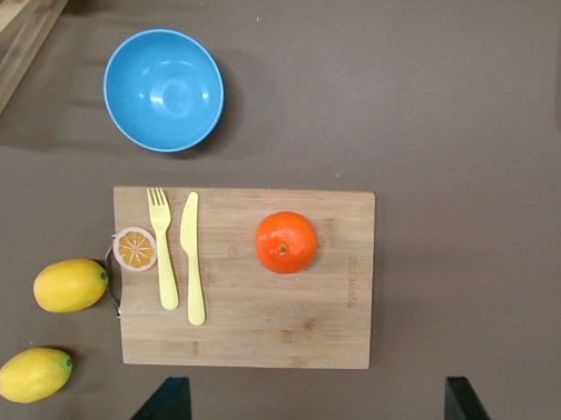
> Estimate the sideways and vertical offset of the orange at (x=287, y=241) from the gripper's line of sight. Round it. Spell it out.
Left six centimetres, up one centimetre.
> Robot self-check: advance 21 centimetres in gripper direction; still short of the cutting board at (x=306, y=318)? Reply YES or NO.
YES.
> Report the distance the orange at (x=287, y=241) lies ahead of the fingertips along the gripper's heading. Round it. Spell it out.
Thirty-four centimetres.
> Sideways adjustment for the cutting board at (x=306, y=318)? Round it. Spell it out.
Left four centimetres.
